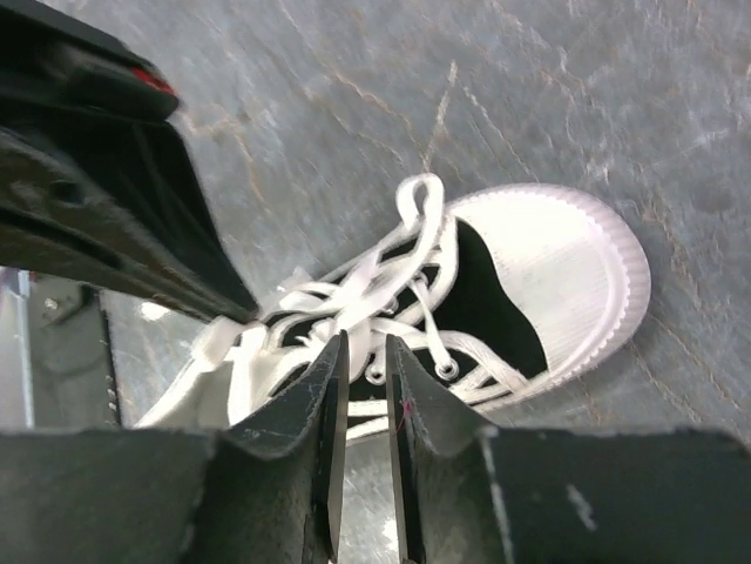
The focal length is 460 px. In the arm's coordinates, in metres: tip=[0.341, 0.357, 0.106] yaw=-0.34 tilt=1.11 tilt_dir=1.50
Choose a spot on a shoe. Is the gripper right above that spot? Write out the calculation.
Shoe: at (512, 287)
Where the gripper would land: (454, 353)
Gap right in the image ≈ 0.037 m
Gap up in the image ≈ 0.024 m
Image right, in the arm's axes = (cos(yaw), sin(yaw)) = (cos(-0.34), sin(-0.34)) = (0.943, -0.333)
Image up, in the arm's axes = (-sin(yaw), cos(yaw)) = (0.333, 0.943)
Move = gap right × image right + gap up × image up = 0.037 × (0.943, -0.333) + 0.024 × (0.333, 0.943) = (0.043, 0.010) m
Target = tip + move = (0.341, 0.357) + (0.043, 0.010) = (0.384, 0.367) m
Distance to move = √(0.043² + 0.010²) = 0.044 m
Lined up (within 0.02 m)? 0.044 ≥ 0.02, so no
